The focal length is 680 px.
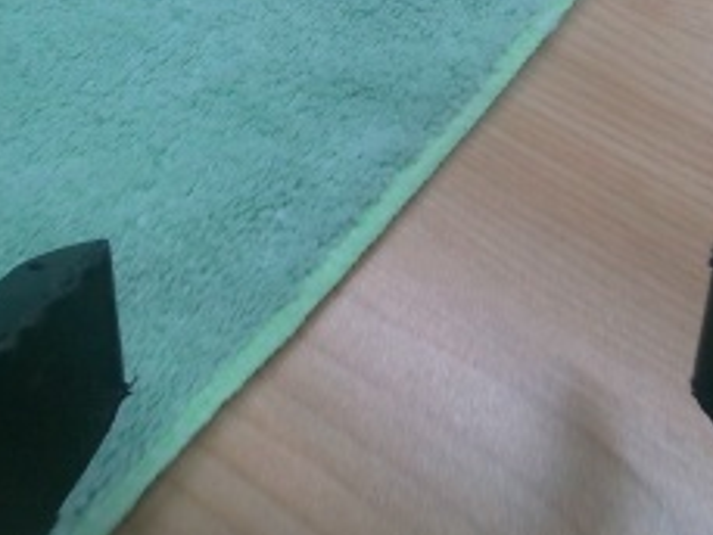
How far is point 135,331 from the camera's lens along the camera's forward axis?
0.444 ft

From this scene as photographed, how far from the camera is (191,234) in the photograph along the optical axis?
5.64 inches

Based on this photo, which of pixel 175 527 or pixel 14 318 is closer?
pixel 14 318

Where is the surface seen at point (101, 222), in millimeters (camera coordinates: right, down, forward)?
(-55, -10, 145)

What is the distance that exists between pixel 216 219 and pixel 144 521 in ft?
0.198

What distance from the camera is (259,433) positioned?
12.8cm

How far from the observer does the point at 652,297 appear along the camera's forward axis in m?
0.137

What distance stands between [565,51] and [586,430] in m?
0.089

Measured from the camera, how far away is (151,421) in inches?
5.06

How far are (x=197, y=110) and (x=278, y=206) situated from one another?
0.107 ft

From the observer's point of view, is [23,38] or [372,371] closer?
[372,371]

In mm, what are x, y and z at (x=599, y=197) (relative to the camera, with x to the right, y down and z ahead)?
(52, -15, 145)

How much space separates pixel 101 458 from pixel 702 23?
16.6 centimetres

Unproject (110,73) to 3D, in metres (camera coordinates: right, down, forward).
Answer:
(-0.060, -0.047, 0.161)

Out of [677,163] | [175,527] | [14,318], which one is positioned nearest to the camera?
[14,318]

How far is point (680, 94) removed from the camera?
6.09 inches

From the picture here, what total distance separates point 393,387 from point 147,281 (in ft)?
0.180

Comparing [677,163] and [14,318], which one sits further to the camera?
[677,163]

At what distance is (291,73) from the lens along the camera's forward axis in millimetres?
159

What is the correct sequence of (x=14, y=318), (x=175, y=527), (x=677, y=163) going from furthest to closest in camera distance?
(x=677, y=163)
(x=175, y=527)
(x=14, y=318)

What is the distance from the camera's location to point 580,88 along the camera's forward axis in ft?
0.513

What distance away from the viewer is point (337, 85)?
0.517 feet

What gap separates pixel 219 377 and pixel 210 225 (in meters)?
0.033
